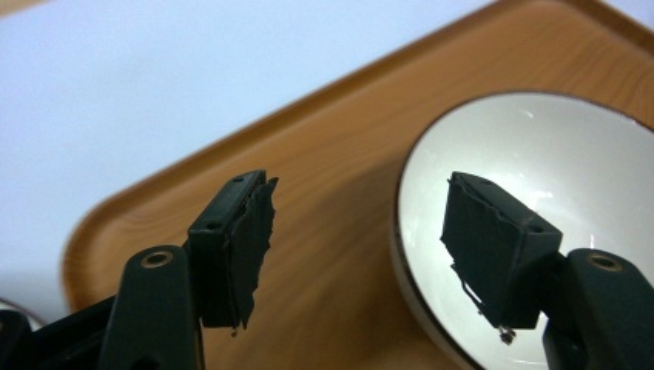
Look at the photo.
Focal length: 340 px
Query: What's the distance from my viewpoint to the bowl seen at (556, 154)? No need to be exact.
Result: 15 centimetres.
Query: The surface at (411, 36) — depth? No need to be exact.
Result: 25 centimetres.
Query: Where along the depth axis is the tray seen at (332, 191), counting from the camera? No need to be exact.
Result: 19 centimetres.
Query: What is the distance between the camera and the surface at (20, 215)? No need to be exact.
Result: 19 centimetres.
